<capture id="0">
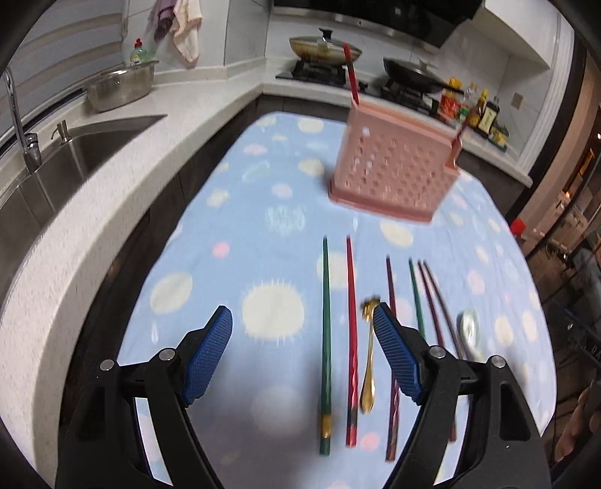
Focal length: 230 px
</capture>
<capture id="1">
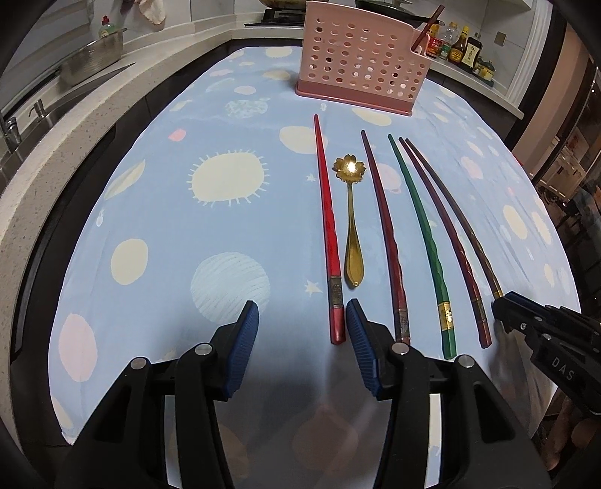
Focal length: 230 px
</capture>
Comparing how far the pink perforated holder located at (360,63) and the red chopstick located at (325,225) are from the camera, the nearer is the red chopstick.
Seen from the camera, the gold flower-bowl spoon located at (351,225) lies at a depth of 16 cm.
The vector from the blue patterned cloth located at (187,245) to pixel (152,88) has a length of 32 cm.
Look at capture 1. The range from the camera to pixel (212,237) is 15 cm.
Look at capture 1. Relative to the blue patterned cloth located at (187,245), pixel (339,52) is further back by 8 cm.
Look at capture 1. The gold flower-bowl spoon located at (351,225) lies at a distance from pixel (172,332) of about 14 cm.
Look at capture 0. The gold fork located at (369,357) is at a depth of 20 cm.
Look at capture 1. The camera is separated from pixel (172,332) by 11 cm.
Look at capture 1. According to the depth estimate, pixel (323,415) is 10 cm from the camera.
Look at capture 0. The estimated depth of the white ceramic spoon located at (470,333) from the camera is 22 cm.
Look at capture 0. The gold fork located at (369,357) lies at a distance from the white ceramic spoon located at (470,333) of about 15 cm.
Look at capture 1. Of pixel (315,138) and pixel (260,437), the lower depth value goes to pixel (260,437).
